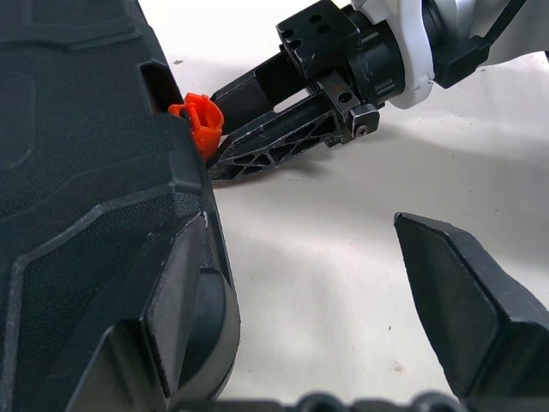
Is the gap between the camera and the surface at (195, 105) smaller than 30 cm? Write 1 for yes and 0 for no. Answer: 1
